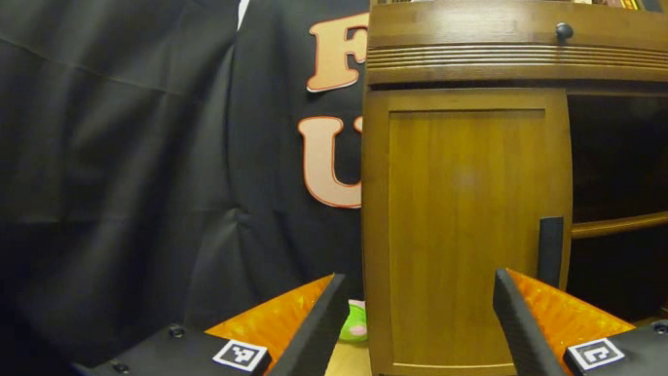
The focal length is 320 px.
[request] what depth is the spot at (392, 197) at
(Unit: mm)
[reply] Approx. 405 millimeters
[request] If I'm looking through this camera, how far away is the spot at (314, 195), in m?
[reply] Approx. 1.029 meters
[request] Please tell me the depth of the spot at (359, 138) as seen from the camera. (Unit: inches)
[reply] Approx. 37.4 inches
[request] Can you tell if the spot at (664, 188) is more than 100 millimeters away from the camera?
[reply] Yes
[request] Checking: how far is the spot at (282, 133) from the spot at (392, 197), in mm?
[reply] Approx. 743 millimeters
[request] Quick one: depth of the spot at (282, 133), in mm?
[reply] Approx. 1066 millimeters
